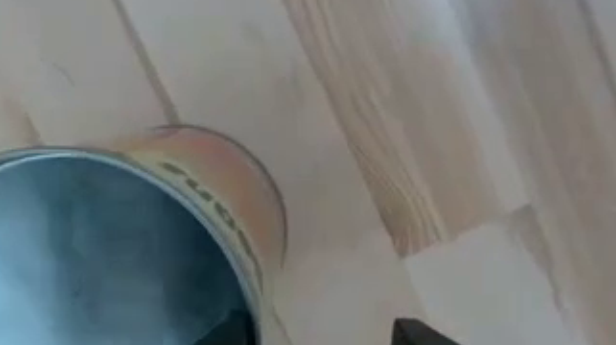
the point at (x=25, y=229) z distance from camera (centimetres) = 11.1
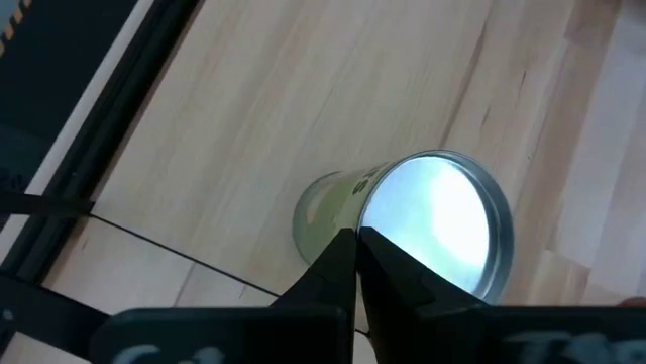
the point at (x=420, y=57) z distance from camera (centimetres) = 24.1
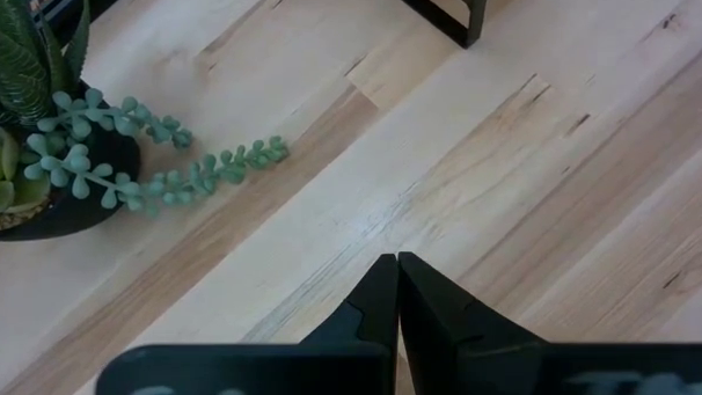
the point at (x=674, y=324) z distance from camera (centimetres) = 16.8
